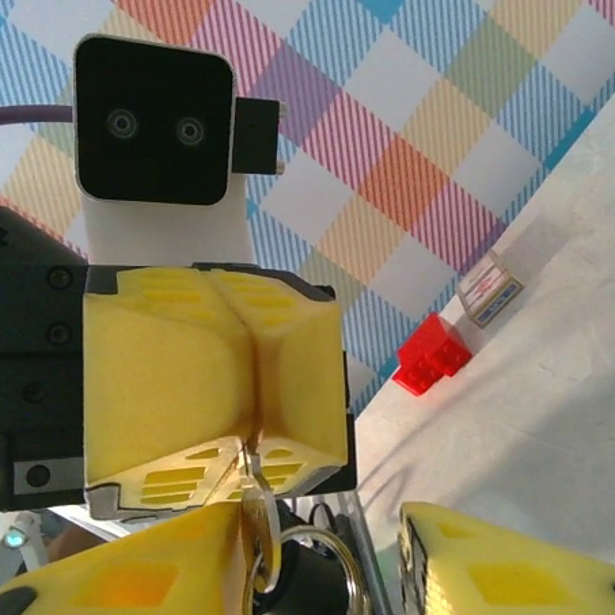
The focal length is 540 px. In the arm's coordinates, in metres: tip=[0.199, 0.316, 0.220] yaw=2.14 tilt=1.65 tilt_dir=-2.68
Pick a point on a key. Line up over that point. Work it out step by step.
Key: at (254, 507)
Spot straight below the gripper: (321, 528)
Error right in the image: about 0.000 m
Error up in the image: about -0.004 m
Image right, in the arm's axes = (cos(yaw), sin(yaw)) = (cos(2.14), sin(2.14)) = (-0.539, 0.842)
Image up, in the arm's axes = (-sin(yaw), cos(yaw)) = (-0.842, -0.539)
Move = error right * image right + error up * image up = 0.000 * (-0.539, 0.842) + (-0.004) * (-0.842, -0.539) = (0.003, 0.002) m
Target = tip + move = (0.199, 0.316) + (0.003, 0.002) = (0.202, 0.318) m
Distance to move = sqrt(0.003^2 + 0.002^2) = 0.004 m
Lined up to begin with (within 0.02 m)? 0.004 < 0.02, so yes
